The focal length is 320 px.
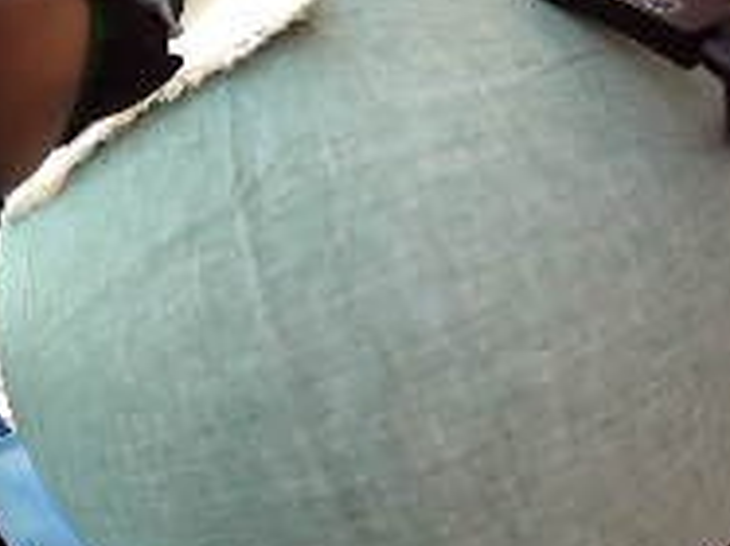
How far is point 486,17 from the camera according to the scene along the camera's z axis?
0.337ft

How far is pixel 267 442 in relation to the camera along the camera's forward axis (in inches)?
3.01

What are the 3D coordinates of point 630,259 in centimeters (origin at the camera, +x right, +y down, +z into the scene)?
(7.3, -0.3, 6.8)

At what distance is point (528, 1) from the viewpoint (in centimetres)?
10.1

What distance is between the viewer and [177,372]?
0.087 metres

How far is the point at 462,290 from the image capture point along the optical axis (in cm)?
7.8

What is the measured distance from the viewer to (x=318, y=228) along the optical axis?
90 millimetres

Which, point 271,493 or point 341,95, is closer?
point 271,493

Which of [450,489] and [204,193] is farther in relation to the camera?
[204,193]

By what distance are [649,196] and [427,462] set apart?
0.101 m

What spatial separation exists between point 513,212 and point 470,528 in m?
0.086

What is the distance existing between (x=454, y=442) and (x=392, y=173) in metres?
0.075

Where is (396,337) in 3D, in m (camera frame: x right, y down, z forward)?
(0.008, 0.016, 0.078)

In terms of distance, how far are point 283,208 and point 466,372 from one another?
0.226 ft

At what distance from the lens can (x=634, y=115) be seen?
0.077m

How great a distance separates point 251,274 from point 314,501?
6.5cm

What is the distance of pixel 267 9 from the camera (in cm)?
12.3

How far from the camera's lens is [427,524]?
0.064m

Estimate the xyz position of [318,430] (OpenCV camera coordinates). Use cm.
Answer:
(-1.3, 4.0, 7.5)

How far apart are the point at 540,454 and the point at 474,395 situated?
2.4 cm
